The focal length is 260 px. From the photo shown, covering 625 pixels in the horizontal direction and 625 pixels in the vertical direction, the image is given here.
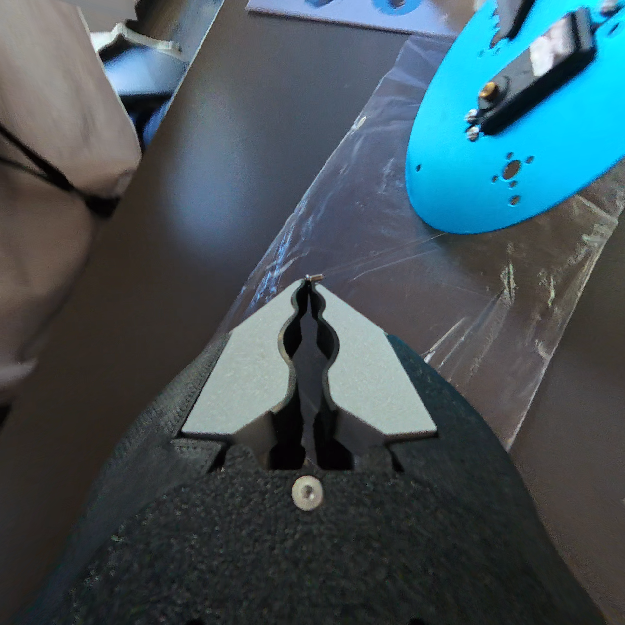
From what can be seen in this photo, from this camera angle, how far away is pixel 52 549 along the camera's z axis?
0.147 m

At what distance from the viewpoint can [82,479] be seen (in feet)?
0.507

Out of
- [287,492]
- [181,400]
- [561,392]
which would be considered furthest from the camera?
[561,392]

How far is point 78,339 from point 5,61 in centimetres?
23.2

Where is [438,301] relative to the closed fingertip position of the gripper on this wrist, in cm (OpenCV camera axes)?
(7.6, 0.9, 0.5)

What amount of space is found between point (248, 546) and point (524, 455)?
0.154m

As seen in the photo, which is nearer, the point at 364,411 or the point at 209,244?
the point at 364,411

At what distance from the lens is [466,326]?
15.2 centimetres

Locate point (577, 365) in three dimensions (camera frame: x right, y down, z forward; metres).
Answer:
(0.143, 0.028, 0.141)

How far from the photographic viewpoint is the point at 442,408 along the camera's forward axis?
0.070 m

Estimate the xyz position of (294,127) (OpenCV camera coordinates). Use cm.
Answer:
(-1.4, -13.8, 19.6)

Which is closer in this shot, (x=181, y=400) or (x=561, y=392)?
(x=181, y=400)

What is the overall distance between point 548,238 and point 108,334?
28.4 centimetres

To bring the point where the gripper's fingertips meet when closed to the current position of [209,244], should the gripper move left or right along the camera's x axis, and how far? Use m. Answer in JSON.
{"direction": "left", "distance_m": 0.071}

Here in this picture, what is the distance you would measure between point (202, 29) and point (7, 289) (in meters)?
1.780

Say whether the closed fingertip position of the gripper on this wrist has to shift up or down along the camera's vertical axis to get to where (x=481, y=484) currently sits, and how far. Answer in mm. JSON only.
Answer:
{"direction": "down", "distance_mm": 51}

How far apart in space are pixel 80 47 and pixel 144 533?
0.407 meters

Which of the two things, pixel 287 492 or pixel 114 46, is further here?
pixel 114 46

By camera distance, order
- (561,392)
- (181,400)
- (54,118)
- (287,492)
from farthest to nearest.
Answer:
1. (54,118)
2. (561,392)
3. (181,400)
4. (287,492)

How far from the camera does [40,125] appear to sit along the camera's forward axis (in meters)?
0.236

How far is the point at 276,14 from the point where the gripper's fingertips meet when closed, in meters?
0.250

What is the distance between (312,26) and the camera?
0.215 meters

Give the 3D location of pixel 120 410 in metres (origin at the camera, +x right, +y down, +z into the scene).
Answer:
(-0.118, 0.060, 0.162)

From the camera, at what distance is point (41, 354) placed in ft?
0.573

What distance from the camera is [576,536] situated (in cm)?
12.4

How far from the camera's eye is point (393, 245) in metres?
0.168

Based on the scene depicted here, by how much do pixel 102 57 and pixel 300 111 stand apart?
421 millimetres
